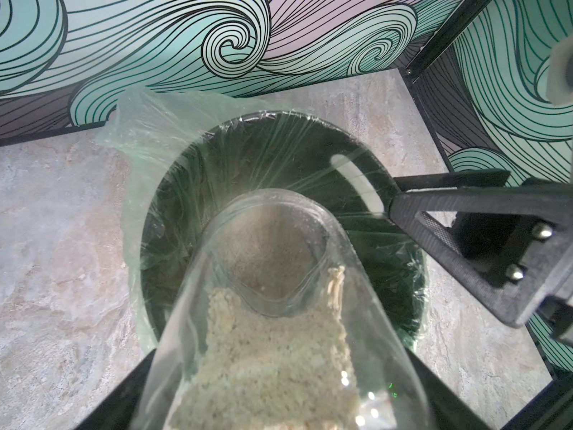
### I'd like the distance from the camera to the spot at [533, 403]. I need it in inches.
~18.7 inches

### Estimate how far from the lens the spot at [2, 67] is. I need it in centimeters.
~28.6 centimeters

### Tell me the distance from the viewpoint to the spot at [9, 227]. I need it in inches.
~12.6 inches

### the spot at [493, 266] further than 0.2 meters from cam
no

